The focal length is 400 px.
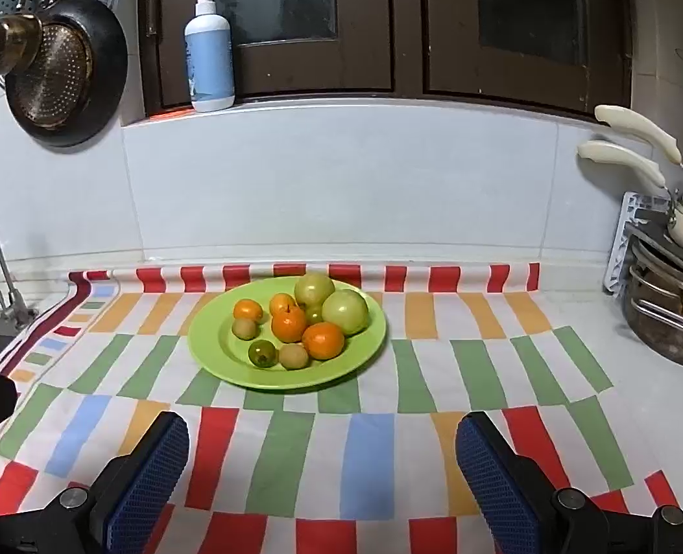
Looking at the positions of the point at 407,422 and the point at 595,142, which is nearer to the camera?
the point at 407,422

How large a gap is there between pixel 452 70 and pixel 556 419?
45.2cm

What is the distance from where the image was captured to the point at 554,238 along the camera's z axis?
524 mm

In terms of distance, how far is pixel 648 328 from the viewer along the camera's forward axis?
15.85 inches

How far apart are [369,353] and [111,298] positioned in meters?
0.404

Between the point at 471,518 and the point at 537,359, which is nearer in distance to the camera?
the point at 471,518

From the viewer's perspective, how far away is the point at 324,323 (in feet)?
1.301

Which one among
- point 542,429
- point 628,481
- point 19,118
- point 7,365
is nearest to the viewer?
point 628,481

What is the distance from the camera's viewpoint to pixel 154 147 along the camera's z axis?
47.5 cm

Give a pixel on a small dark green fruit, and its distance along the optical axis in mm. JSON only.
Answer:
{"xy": [262, 353], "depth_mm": 377}

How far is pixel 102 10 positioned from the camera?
361 mm

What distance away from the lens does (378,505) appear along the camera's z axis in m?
0.250

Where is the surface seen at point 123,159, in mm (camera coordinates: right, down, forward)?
(-300, -170, 481)

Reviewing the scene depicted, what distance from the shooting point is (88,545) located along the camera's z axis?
55 millimetres

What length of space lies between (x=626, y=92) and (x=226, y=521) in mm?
761

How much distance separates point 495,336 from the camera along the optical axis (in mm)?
439

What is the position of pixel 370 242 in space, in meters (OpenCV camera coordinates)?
(0.039, -0.047, 0.534)

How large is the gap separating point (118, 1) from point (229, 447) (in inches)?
21.65
